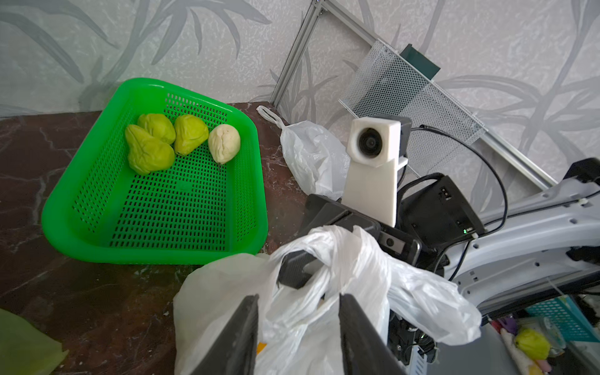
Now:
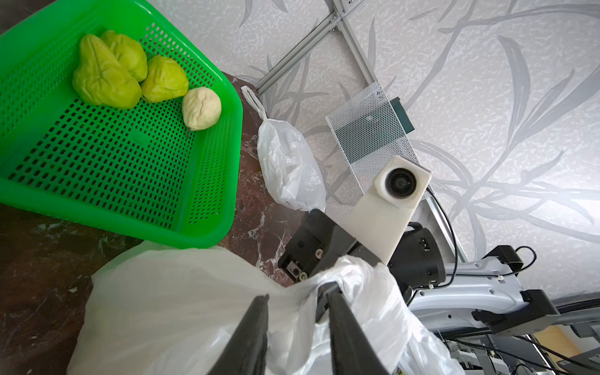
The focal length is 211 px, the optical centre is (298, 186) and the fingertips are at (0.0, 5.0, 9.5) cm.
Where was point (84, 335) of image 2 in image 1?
[178, 344]
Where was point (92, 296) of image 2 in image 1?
[174, 314]
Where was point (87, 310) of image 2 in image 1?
[175, 325]
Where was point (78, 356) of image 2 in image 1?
[177, 359]
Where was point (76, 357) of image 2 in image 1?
[177, 360]
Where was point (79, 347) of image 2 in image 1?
[178, 353]
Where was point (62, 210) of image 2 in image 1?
[145, 257]
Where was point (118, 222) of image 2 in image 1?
[183, 255]
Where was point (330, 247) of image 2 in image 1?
[311, 223]
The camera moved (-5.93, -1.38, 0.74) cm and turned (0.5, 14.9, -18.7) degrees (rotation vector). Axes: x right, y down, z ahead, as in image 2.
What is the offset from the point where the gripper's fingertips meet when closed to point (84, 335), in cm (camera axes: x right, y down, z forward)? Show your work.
Same point in image 1: (178, 344)
Lens distortion: small, but non-square pixels can throw off triangulation
Depth ≈ 20.6 cm
Right of the camera ≈ -21.1 cm
Down from the camera ≈ 13.7 cm
Offset = (right, down, depth) - fingertips = (-21.1, 13.7, 20.6) - (0.0, 5.0, 9.5) = (-21.1, 8.7, 11.1) cm
Would closing now pinch that exact spot? no
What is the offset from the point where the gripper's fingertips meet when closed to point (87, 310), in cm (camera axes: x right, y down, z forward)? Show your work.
Same point in image 1: (175, 325)
Lens distortion: small, but non-square pixels can throw off triangulation
Depth ≈ 21.8 cm
Right of the camera ≈ -22.0 cm
Down from the camera ≈ 12.1 cm
Offset = (right, down, depth) - fingertips = (-22.0, 12.1, 21.8) - (0.0, 5.0, 9.5) = (-22.0, 7.1, 12.3) cm
Would closing now pinch that exact spot? no
